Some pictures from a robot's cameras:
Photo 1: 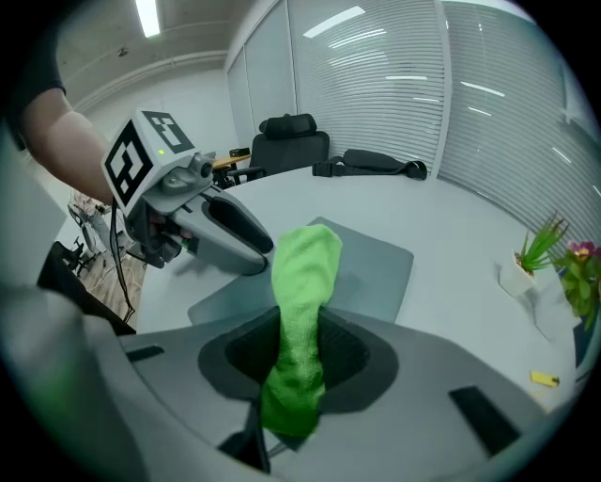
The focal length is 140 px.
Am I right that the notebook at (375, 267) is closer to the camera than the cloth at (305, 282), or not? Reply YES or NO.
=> NO
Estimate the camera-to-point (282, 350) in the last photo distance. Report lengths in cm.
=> 9 cm
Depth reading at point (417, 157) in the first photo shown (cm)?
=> 52 cm
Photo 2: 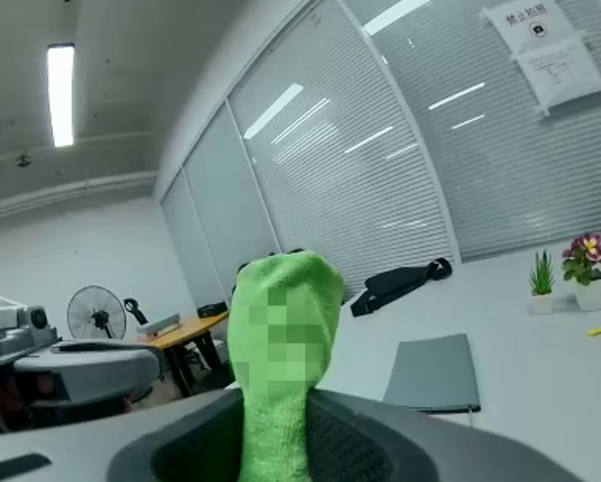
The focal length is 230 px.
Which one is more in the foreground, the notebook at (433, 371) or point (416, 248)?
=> the notebook at (433, 371)
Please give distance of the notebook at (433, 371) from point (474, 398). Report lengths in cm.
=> 10 cm
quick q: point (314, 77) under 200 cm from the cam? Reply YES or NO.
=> YES
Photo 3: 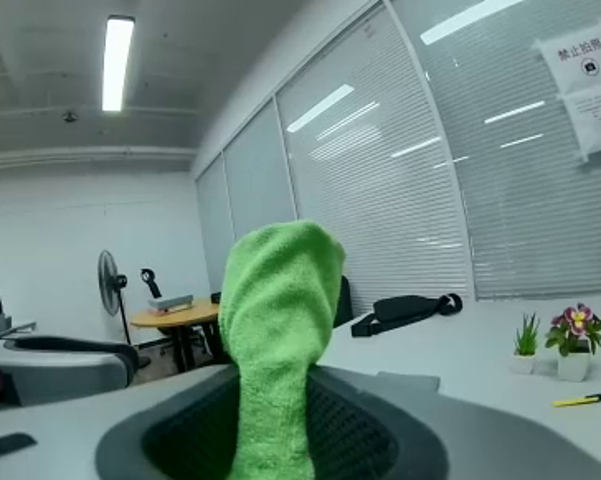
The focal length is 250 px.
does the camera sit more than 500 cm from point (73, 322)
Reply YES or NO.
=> NO
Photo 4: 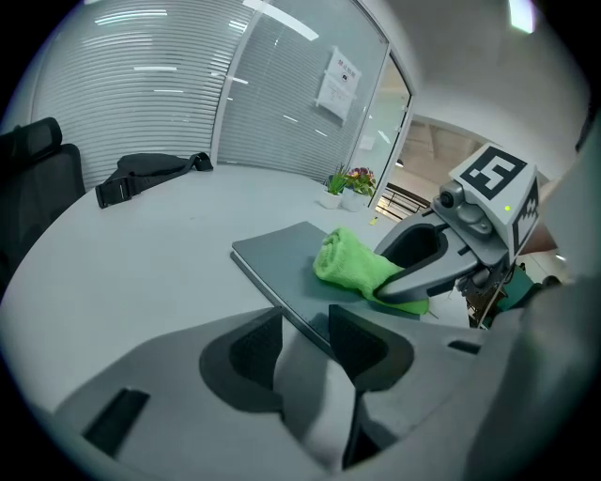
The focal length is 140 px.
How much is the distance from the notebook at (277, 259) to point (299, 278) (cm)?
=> 3 cm
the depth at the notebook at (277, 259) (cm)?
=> 15 cm
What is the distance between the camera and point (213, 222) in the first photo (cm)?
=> 12 cm
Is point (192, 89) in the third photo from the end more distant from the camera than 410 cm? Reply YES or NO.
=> NO
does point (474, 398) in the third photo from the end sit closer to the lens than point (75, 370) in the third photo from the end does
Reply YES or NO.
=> NO
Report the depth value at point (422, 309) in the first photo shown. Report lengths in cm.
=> 11 cm
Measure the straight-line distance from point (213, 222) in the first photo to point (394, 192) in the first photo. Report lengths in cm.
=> 41 cm
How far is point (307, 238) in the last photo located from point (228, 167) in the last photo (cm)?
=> 63 cm
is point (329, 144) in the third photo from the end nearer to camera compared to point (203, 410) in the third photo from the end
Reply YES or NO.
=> NO
